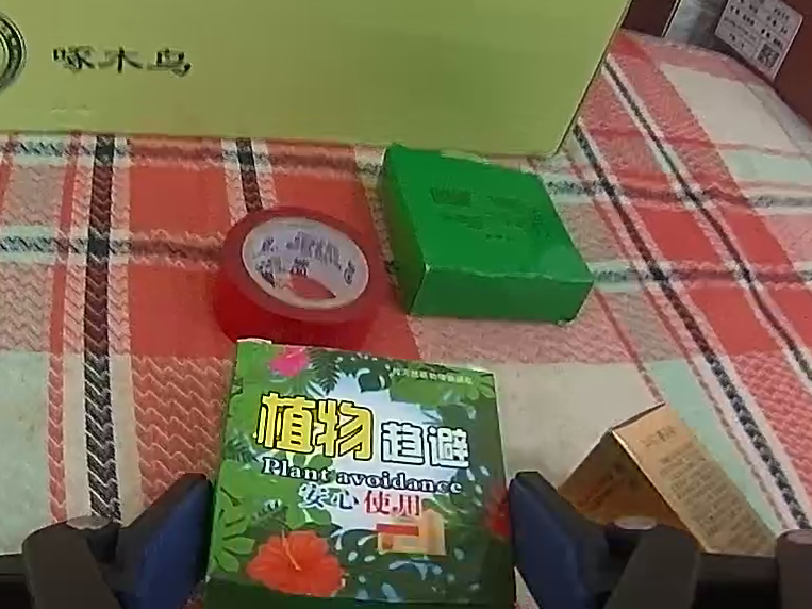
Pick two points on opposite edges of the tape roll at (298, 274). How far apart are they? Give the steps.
Physical size ~ 4.2 cm
Edges: (220, 269), (374, 283)
Size in the image = sqrt((374 - 220)**2 + (283 - 269)**2) = 155 px
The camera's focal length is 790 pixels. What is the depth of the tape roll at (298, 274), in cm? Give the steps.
Distance = focal length * physical size / size in the image = 790 * 4.2 / 155 = 21.4 cm
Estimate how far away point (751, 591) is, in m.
0.089
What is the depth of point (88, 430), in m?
0.180
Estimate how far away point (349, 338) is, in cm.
21.2
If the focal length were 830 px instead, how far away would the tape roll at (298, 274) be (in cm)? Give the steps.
Distance = focal length * physical size / size in the image = 830 * 4.2 / 155 = 22.5 cm
